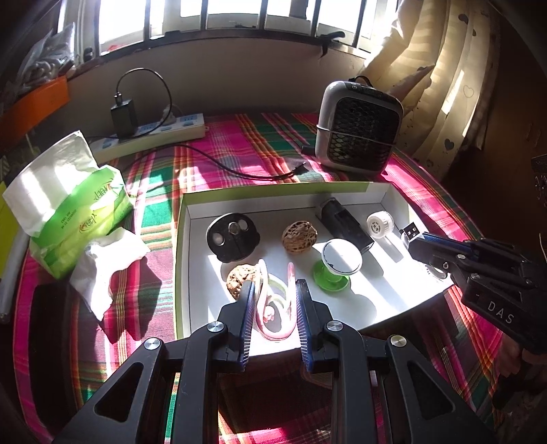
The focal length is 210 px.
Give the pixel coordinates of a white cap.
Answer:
(379, 224)

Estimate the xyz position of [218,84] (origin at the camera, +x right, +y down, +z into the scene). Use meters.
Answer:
(-0.132, -0.356, 0.401)

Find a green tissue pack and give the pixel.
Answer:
[75,218]

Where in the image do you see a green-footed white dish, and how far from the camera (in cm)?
(338,263), 15.1 cm

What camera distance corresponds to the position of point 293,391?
117 millimetres

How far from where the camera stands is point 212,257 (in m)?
0.179

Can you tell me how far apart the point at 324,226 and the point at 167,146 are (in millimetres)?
287

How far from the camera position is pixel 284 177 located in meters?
0.269

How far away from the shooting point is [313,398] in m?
0.114

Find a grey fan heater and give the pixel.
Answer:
(357, 129)

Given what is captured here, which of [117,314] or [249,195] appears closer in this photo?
[117,314]

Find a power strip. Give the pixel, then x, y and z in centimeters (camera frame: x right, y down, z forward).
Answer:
(154, 135), at (-20.6, -16.8, 29.4)

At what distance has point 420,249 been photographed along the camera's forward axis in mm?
136

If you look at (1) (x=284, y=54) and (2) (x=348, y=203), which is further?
(1) (x=284, y=54)

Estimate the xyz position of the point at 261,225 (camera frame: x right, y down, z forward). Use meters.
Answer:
(-0.012, -0.007, 0.209)

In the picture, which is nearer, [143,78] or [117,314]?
[117,314]

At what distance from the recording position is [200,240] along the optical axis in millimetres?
190

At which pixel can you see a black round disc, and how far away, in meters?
(233, 237), 0.177 meters

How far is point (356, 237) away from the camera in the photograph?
186 millimetres

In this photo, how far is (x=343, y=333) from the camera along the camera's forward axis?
0.237ft

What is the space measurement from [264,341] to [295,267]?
2.77 inches

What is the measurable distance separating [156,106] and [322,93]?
0.440 metres

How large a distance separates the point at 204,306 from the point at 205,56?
510 mm
